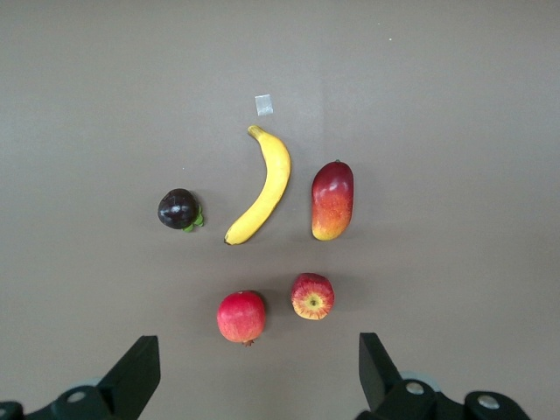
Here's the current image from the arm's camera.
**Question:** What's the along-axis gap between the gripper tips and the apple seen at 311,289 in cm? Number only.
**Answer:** 34.2

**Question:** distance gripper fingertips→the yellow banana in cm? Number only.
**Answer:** 36.4

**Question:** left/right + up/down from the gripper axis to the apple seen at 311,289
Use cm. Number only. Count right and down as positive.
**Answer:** 5.4, 8.2

